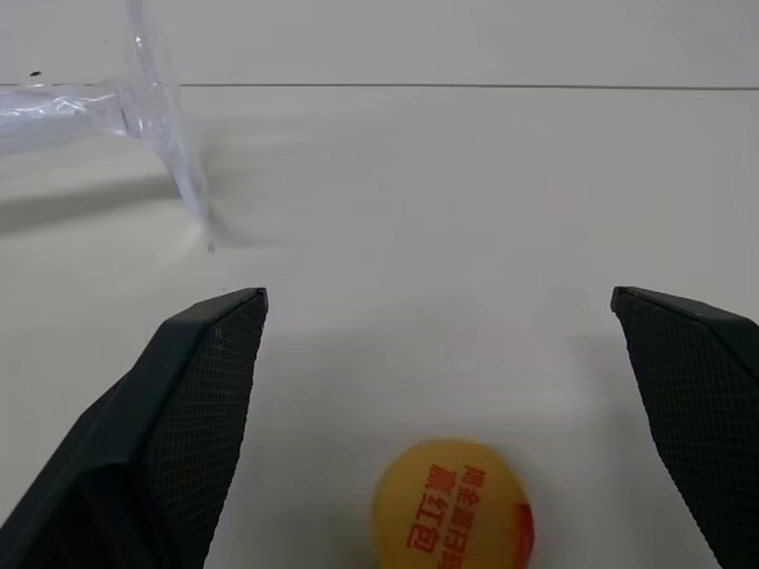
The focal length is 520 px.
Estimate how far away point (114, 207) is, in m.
0.154
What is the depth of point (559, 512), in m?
0.101
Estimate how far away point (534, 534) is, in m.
0.099
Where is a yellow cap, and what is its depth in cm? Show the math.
Location: (450, 502)
Edges: (374, 504), (529, 504)
Size in the image = 529 - 374 = 155 px
Physical size ~ 2.8 cm
Distance from the camera = focal length * physical size / size in the image = 520 * 2.8 / 155 = 9.4 cm
